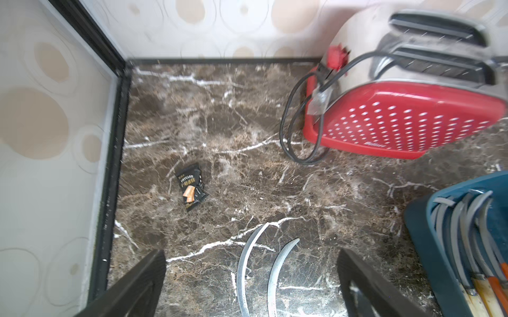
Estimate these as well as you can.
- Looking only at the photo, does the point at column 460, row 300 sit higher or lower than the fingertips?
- Lower
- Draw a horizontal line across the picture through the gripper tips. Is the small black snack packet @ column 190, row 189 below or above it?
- Above
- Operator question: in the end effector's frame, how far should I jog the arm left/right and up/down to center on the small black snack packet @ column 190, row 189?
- 0.120 m to the left, 0.122 m down
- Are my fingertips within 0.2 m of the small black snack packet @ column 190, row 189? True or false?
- False
